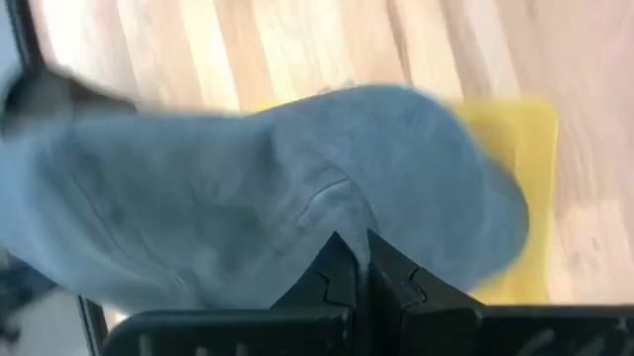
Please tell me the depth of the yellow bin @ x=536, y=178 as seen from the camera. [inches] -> About 11.7 inches from the camera.
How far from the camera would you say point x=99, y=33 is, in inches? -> It's 17.4 inches away.
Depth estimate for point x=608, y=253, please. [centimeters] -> Depth: 28.4 centimeters.
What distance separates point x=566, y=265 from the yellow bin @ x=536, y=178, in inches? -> About 3.3 inches, straight-line.
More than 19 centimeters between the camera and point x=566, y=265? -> yes
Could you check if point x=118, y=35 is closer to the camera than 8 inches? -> no
